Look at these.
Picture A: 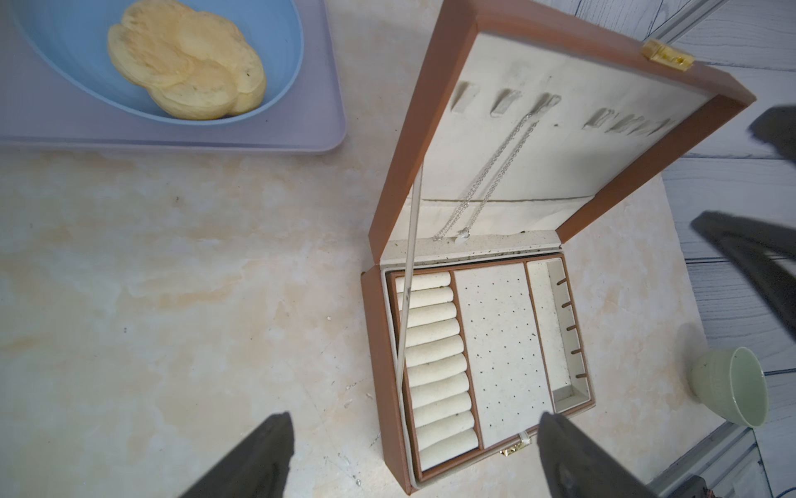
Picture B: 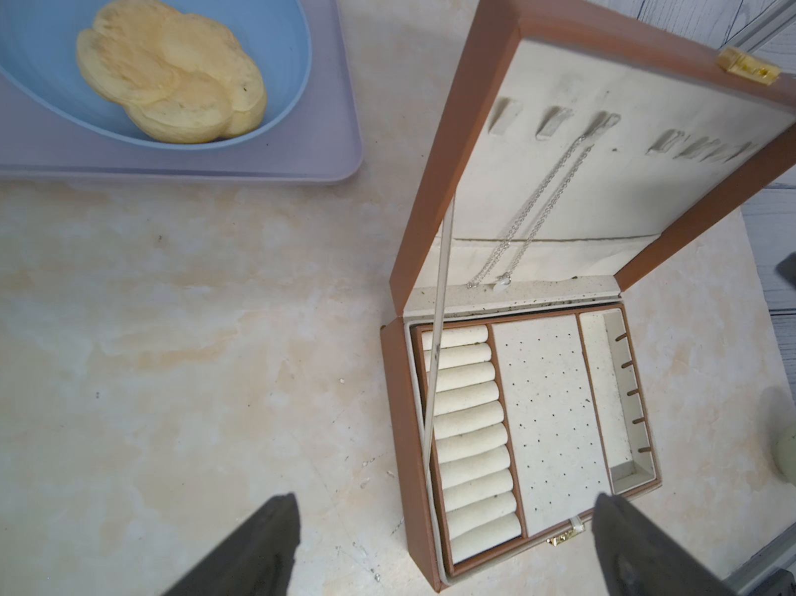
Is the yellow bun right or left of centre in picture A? left
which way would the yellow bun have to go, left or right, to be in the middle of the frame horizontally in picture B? right
